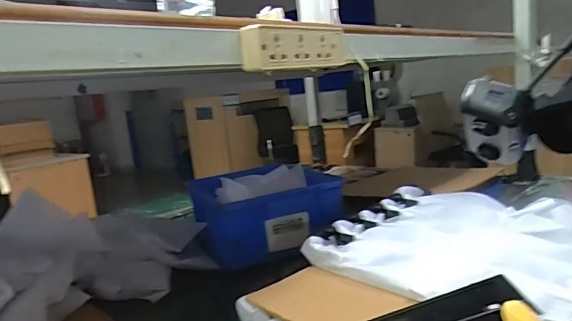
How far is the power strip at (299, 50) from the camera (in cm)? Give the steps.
Endpoints: (240, 47), (345, 47)
True span: about 13.4 cm
Apparent span = 345 - 240 = 105 px
Focal length: about 440 px
Distance = focal length * true span / apparent span = 440 * 13.4 / 105 = 56.2 cm
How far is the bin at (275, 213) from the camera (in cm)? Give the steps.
Endpoints: (194, 217), (341, 189)
True span: about 37.6 cm
Apparent span = sqrt((341 - 194)^2 + (217 - 189)^2) = 150 px
Distance = focal length * true span / apparent span = 440 * 37.6 / 150 = 110.3 cm
